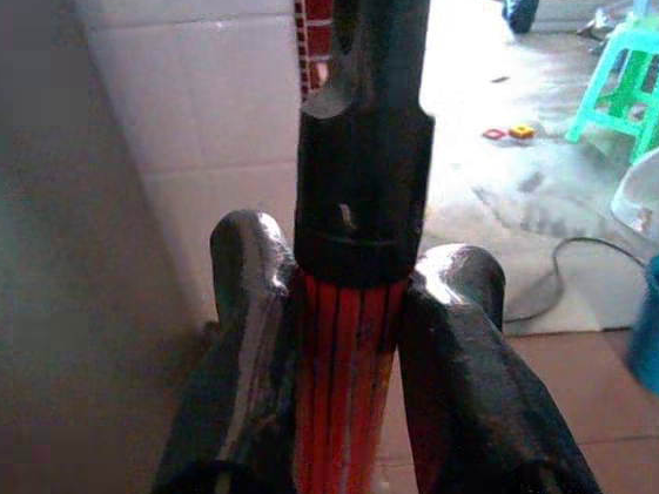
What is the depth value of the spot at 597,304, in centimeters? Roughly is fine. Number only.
110
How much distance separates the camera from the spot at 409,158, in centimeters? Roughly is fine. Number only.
7
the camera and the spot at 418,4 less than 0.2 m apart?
yes
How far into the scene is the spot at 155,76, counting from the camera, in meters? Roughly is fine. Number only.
0.69
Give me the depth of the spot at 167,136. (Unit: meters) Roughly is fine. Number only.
0.75
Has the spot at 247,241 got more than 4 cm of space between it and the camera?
yes
